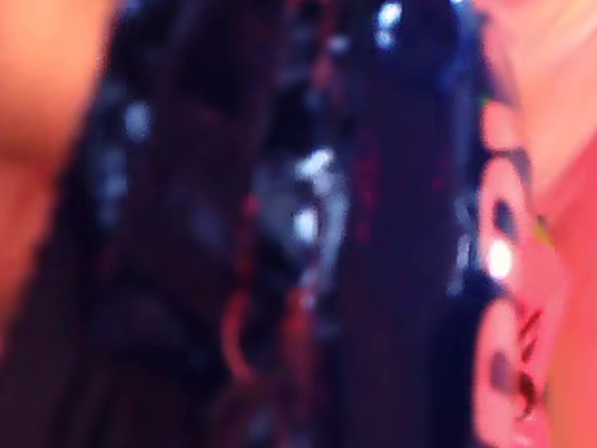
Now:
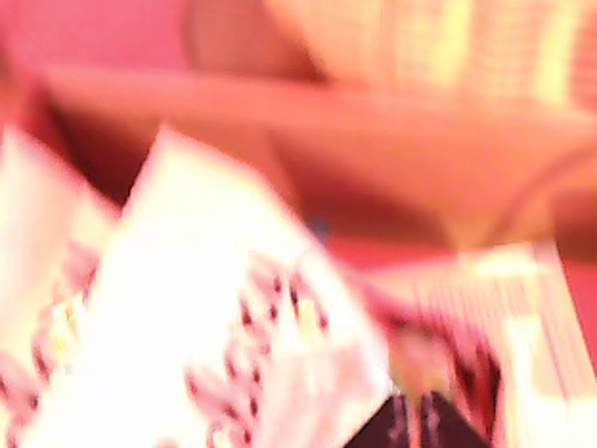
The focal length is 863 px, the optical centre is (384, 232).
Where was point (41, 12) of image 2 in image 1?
out of view
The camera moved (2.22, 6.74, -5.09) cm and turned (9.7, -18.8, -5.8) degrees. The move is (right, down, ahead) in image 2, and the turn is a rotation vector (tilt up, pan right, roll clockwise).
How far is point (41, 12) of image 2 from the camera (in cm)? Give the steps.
Match in image 1: out of view, so can't triangulate
Depth by eye ≈ 34.6 cm
